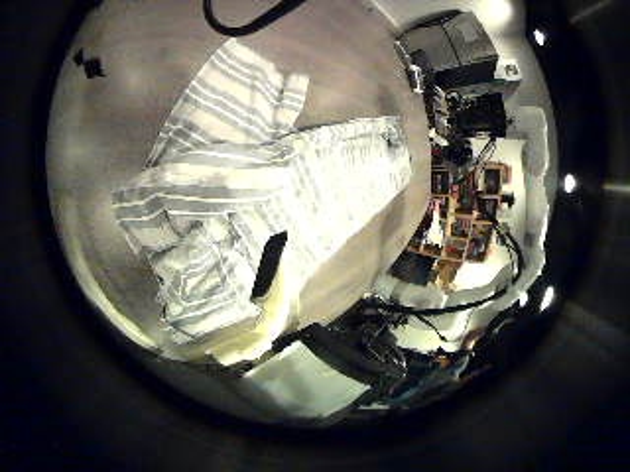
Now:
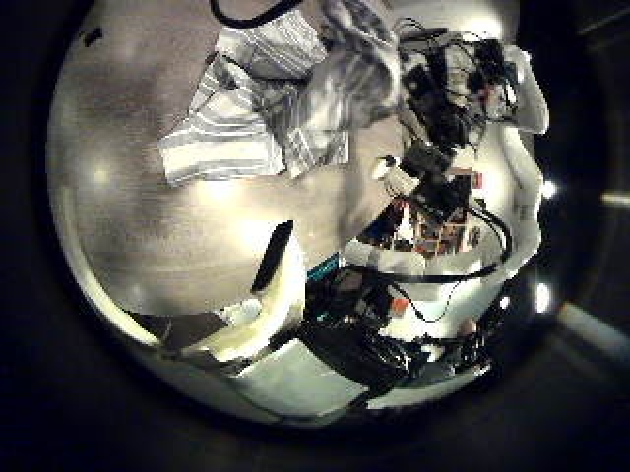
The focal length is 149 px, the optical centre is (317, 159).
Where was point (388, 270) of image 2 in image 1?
[410, 303]
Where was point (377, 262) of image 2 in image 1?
[400, 295]
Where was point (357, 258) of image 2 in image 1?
[382, 293]
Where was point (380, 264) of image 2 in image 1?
[403, 297]
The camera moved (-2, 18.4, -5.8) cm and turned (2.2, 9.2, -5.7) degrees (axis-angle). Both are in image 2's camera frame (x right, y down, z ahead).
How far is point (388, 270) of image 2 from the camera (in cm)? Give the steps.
In image 1: (410, 303)
Lens distortion: too large to triangulate
Depth by eye ~ 40.5 cm
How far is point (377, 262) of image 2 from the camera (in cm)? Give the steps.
In image 1: (400, 295)
Lens distortion: too large to triangulate
Depth by eye ~ 44.1 cm
